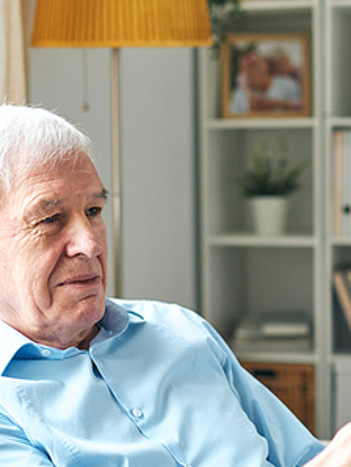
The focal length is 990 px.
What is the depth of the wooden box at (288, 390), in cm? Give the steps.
Endpoints: (241, 361), (314, 432)
Real size: about 32.7 cm
Apparent size = sqrt((314 - 241)^2 + (432 - 361)^2) = 102 px
Depth = focal length * real size / apparent size = 990 * 32.7 / 102 = 317.4 cm
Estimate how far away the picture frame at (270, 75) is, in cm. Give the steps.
Endpoints: (221, 75), (310, 75)
Real size: about 29.0 cm
Apparent size = 310 - 221 = 89 px
Depth = focal length * real size / apparent size = 990 * 29.0 / 89 = 322.6 cm
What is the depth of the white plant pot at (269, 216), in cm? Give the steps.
Endpoints: (269, 196), (268, 237)
Real size: about 13.5 cm
Apparent size = sqrt((269 - 268)^2 + (237 - 196)^2) = 41 px
Depth = focal length * real size / apparent size = 990 * 13.5 / 41 = 326.0 cm
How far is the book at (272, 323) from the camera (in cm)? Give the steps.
Endpoints: (235, 327), (312, 325)
Real size: about 25.4 cm
Apparent size = sqrt((312 - 235)^2 + (327 - 325)^2) = 77 px
Depth = focal length * real size / apparent size = 990 * 25.4 / 77 = 326.6 cm
